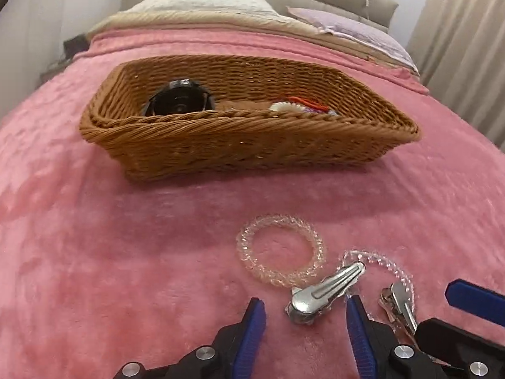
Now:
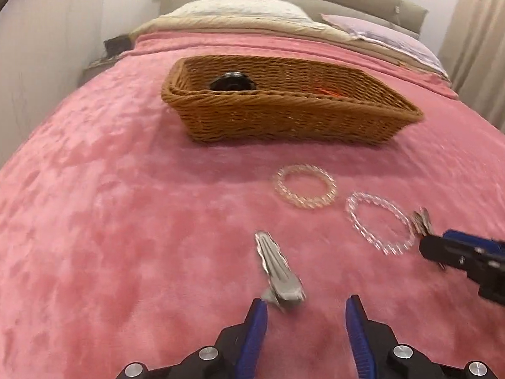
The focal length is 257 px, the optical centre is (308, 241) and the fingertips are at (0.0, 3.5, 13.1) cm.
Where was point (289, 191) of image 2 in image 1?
[262, 263]
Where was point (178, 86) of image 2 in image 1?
[103, 110]
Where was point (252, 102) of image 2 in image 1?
[200, 132]
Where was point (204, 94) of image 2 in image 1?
[133, 124]
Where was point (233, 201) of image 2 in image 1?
[184, 288]
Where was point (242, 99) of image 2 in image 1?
[185, 127]
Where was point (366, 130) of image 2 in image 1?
[351, 151]
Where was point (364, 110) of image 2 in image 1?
[353, 131]
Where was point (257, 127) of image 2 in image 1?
[212, 158]
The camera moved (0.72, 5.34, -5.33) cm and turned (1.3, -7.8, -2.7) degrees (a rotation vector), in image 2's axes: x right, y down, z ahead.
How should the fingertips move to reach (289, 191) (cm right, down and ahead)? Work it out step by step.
Same point in image 1: (262, 263)
Lens distortion: small
Without the rotation = (262, 263) rotated by (-1.3, 7.8, 2.7) degrees = (296, 267)
Shift in y = 267 - 191 = 76 px
Pixels from centre = 267 - 241 = 26 px
Depth = (focal length · move down - pixels from centre · move ahead) / shift = (257 · 5.34 - 26 · (-5.33)) / 76 = (1372.38 - (-138.58)) / 76 = 1510.96 / 76 = 19.9 cm
Right of the camera = (x - centre x) · depth / focal length = (289 - 308) · 19.9 / 257 = -1.5 cm
Down from the camera = (y - centre y) · depth / focal length = (191 - 241) · 19.9 / 257 = -3.9 cm
Offset = (right, down, depth) - fingertips = (-1.5, -3.9, 19.9) - (0.0, 3.5, 13.1) = (-1.5, -7.4, 6.8) cm
Would the fingertips close on that exact spot? no
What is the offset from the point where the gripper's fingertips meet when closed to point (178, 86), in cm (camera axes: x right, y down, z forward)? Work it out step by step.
Same point in image 1: (103, 110)
Lens distortion: too large to triangulate
Depth ≈ 19.5 cm
Right of the camera ≈ -12.8 cm
Down from the camera ≈ -15.3 cm
Offset = (right, down, depth) - fingertips = (-12.8, -15.3, 19.5) - (0.0, 3.5, 13.1) = (-12.8, -18.8, 6.4) cm
Would the fingertips close on that exact spot? no
